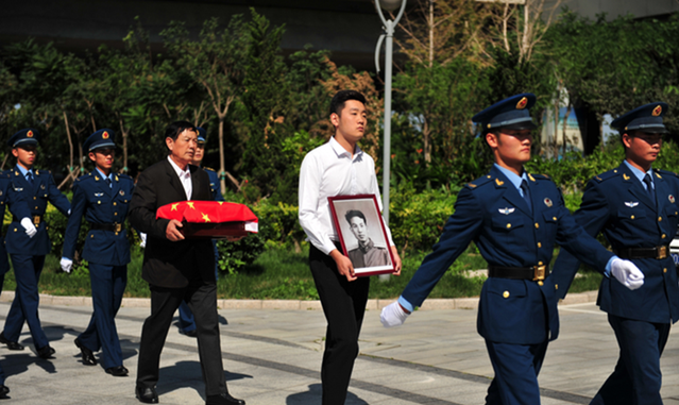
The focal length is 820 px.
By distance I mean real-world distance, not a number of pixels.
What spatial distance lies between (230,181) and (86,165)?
457 centimetres

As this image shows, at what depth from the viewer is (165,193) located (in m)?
6.15

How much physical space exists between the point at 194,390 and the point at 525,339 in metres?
3.35

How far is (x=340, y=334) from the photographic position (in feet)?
16.6

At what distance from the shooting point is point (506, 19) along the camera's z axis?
26.9 metres

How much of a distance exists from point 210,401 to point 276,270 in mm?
7959

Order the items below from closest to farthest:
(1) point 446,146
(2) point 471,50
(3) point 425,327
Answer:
(3) point 425,327
(1) point 446,146
(2) point 471,50

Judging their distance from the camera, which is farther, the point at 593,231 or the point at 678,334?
the point at 678,334

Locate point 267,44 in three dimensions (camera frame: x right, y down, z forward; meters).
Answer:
(-1.86, -4.08, 21.15)

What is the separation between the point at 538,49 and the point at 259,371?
78.7 ft

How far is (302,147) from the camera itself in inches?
706

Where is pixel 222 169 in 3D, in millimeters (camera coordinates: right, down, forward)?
(-3343, -942, 23486)

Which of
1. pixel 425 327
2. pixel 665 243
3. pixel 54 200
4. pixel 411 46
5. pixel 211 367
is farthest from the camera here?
pixel 411 46

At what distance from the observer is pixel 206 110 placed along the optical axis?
25.0m

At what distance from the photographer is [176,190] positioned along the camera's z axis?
620 cm

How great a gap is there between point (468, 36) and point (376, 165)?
33.0 feet

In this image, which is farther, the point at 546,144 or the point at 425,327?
the point at 546,144

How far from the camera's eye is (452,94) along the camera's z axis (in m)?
22.5

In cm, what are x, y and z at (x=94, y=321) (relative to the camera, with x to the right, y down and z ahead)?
(-220, 107, 737)

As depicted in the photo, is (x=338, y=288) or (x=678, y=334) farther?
(x=678, y=334)

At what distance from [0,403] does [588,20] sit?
31.9m

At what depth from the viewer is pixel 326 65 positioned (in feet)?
92.3

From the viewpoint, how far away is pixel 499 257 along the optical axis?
13.5 feet
